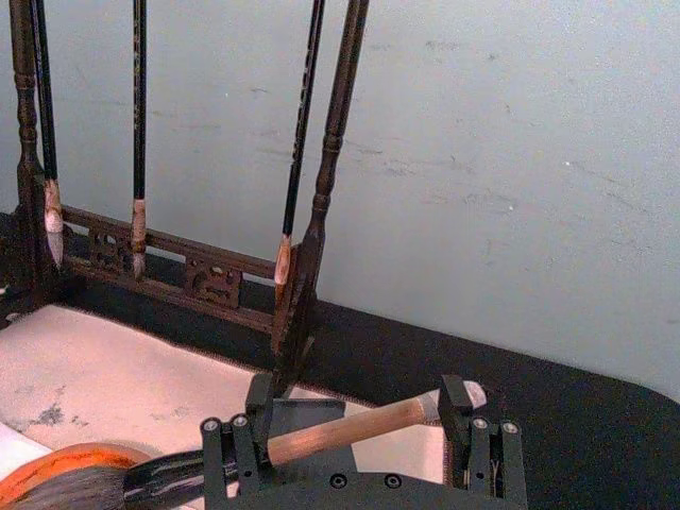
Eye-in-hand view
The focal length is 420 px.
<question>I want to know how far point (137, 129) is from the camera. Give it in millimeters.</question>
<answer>294 millimeters</answer>
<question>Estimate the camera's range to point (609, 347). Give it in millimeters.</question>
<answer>439 millimeters</answer>
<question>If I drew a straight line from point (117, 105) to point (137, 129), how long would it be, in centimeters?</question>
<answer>24.2 centimeters</answer>
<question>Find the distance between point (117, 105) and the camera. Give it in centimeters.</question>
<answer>48.7 centimeters</answer>
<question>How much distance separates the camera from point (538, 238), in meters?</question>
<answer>0.419 meters</answer>
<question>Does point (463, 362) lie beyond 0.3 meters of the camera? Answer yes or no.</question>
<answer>Yes</answer>
